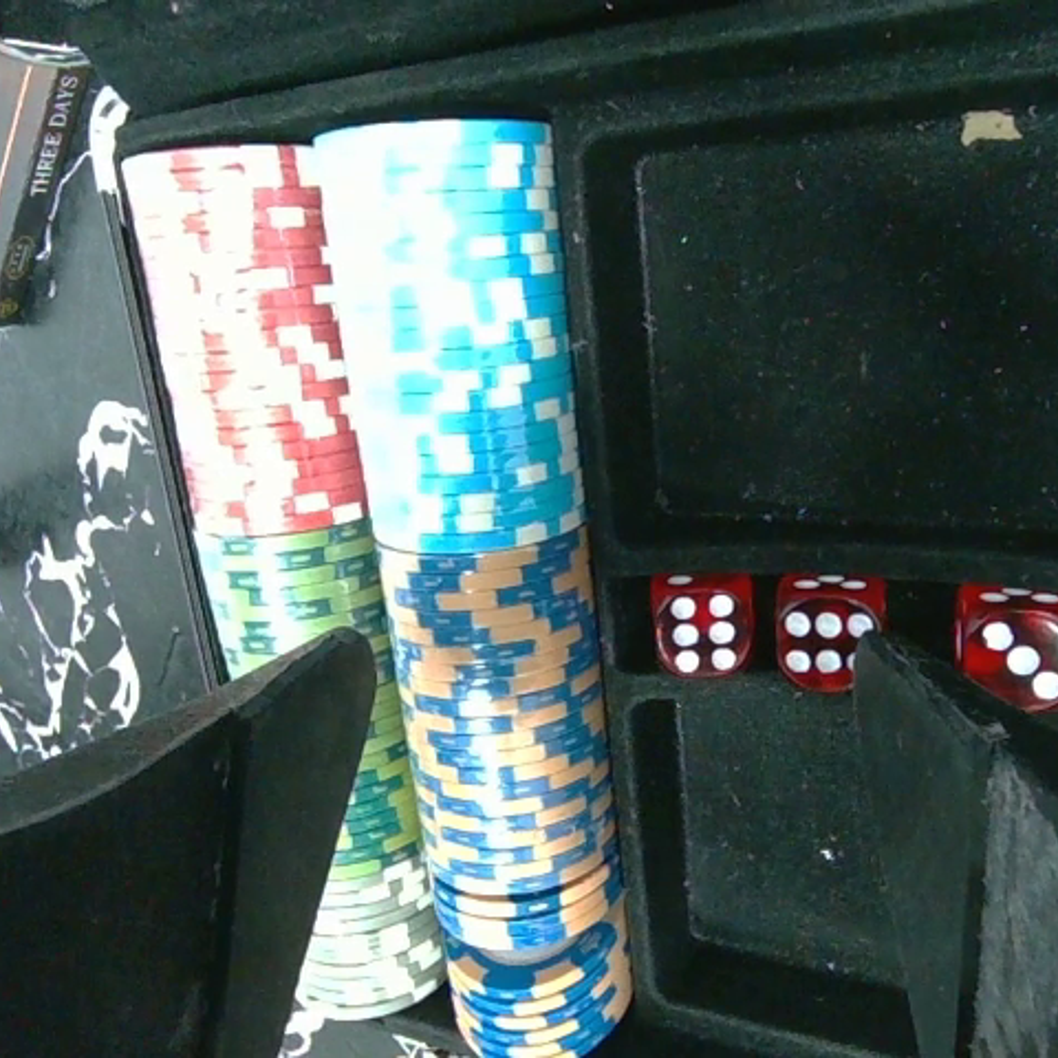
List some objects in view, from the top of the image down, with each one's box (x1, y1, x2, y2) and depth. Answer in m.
1. blue poker chip: [313, 117, 551, 156]; 0.141 m
2. blue poker chip: [320, 156, 555, 196]; 0.144 m
3. blue poker chip: [337, 196, 560, 249]; 0.144 m
4. blue poker chip: [331, 249, 564, 289]; 0.148 m
5. blue poker chip: [326, 271, 566, 311]; 0.147 m
6. blue poker chip: [331, 293, 566, 335]; 0.148 m
7. blue poker chip: [337, 313, 569, 364]; 0.151 m
8. blue poker chip: [353, 375, 573, 417]; 0.156 m
9. blue poker chip: [361, 392, 575, 436]; 0.160 m
10. blue poker chip: [357, 414, 577, 461]; 0.155 m
11. red poker chip: [181, 432, 359, 465]; 0.173 m
12. blue poker chip: [370, 439, 582, 492]; 0.156 m
13. red dice: [776, 573, 886, 692]; 0.158 m
14. red dice: [650, 573, 756, 679]; 0.168 m

